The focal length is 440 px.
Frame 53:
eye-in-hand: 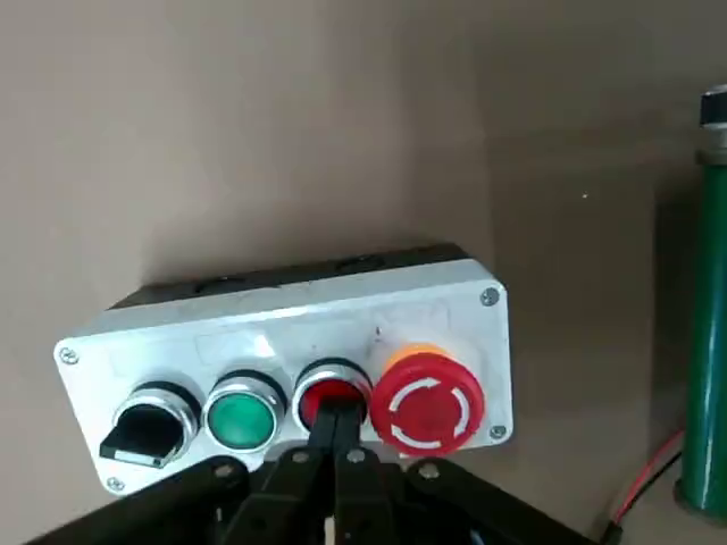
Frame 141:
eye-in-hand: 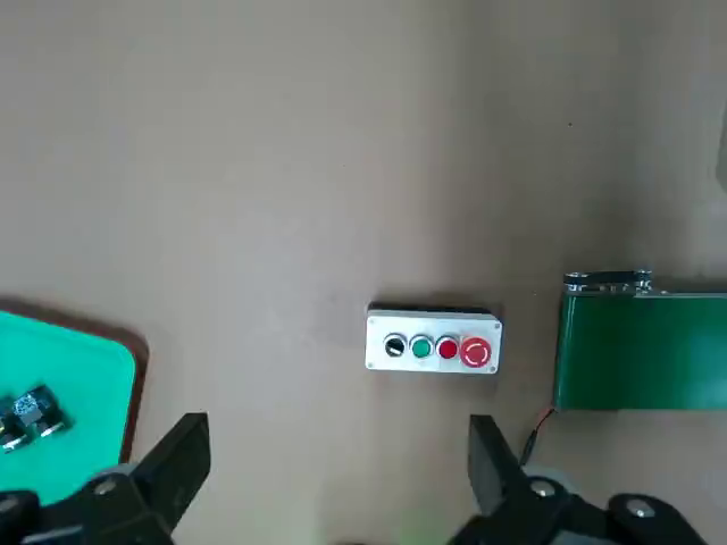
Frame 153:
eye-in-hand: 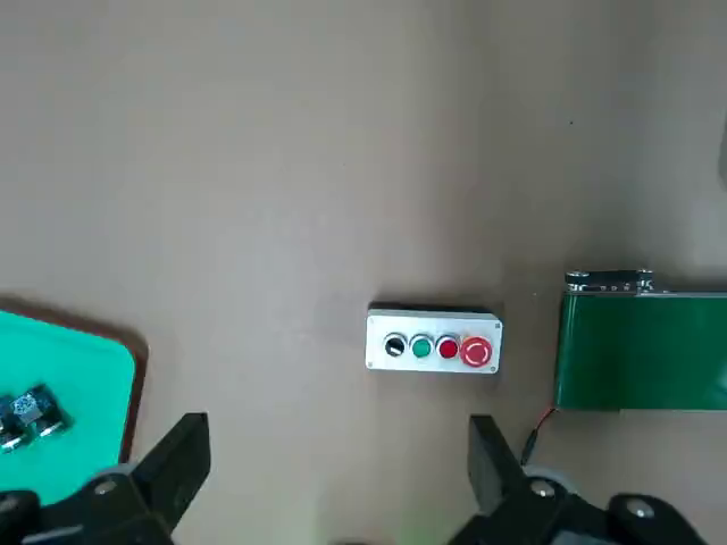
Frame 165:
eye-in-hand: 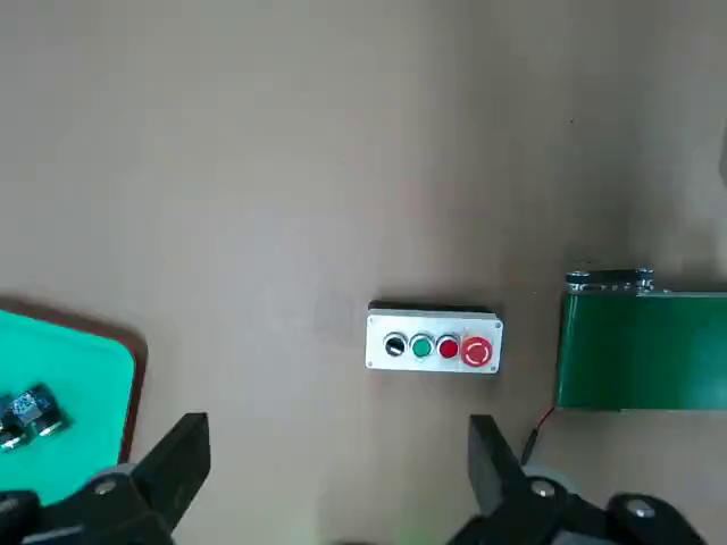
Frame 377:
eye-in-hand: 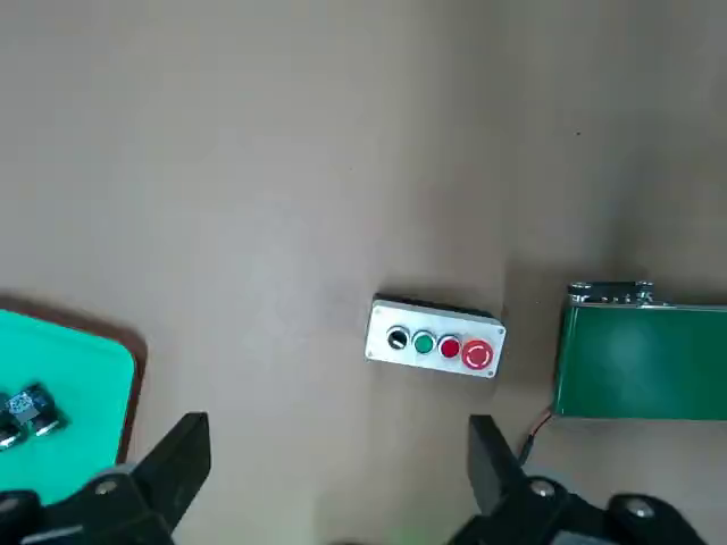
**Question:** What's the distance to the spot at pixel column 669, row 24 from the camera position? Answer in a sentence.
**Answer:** The estimated depth of the spot at pixel column 669, row 24 from the camera is 54.0 centimetres.

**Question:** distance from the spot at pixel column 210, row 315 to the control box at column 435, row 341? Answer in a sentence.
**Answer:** Measured in 3D, the distance from the spot at pixel column 210, row 315 to the control box at column 435, row 341 is 31.4 centimetres.

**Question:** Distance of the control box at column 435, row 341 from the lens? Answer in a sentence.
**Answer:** The control box at column 435, row 341 appears at a camera distance of 55.7 centimetres.

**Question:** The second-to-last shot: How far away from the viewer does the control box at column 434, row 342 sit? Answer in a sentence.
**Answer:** The estimated depth of the control box at column 434, row 342 from the camera is 55.2 centimetres.

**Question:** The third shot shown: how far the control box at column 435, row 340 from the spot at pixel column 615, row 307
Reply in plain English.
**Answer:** Straight-line distance, the control box at column 435, row 340 to the spot at pixel column 615, row 307: 22.7 centimetres.

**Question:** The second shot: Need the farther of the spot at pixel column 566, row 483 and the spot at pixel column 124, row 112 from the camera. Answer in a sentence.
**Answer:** Of the pair the spot at pixel column 566, row 483 and the spot at pixel column 124, row 112, the one farther out is the spot at pixel column 566, row 483.

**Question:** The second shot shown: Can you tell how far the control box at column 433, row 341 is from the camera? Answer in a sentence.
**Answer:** The camera sees the control box at column 433, row 341 at a depth of 55.6 centimetres.

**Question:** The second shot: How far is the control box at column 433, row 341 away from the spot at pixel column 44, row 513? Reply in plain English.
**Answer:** Straight-line distance, the control box at column 433, row 341 to the spot at pixel column 44, row 513: 48.6 centimetres.

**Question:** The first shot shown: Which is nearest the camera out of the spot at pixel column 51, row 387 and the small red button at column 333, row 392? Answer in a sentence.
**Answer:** The spot at pixel column 51, row 387 and the small red button at column 333, row 392 differ in depth, and the closer of them is the small red button at column 333, row 392.

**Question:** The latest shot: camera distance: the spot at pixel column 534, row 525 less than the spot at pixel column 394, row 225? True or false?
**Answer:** true

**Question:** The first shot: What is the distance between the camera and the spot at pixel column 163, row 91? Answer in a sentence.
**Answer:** The depth of the spot at pixel column 163, row 91 is 19.7 centimetres.

